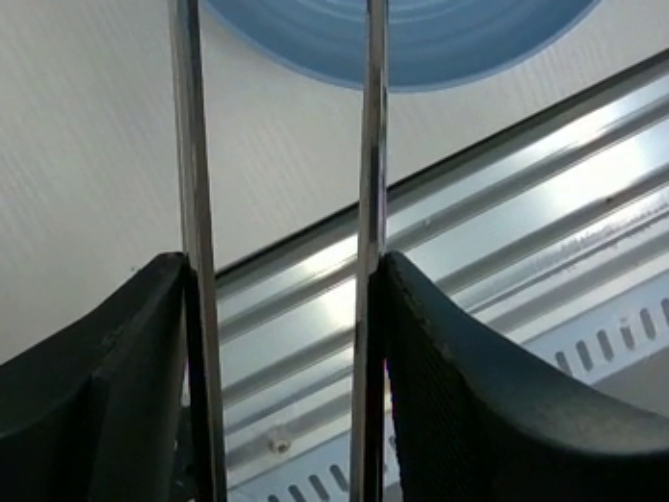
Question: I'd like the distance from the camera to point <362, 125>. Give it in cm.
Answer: About 30.5 centimetres.

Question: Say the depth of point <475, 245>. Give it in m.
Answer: Roughly 0.341 metres from the viewpoint.

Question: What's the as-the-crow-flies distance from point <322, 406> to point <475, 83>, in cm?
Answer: Approximately 16.1 centimetres.

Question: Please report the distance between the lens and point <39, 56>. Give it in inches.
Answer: About 10.8 inches from the camera.

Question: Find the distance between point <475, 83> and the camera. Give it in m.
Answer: Approximately 0.311 metres.

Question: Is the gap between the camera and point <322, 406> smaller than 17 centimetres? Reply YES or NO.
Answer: NO

